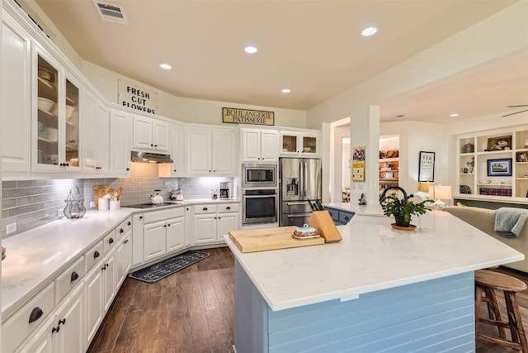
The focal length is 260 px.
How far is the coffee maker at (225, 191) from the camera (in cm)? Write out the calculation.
Opposite edges: (224, 181), (224, 198)
Physical size ≈ 31.8 cm
Size in pixels = 198 - 181 = 17 px
Distance = focal length · physical size / size in pixels = 260 · 31.8 / 17 = 486.4 cm
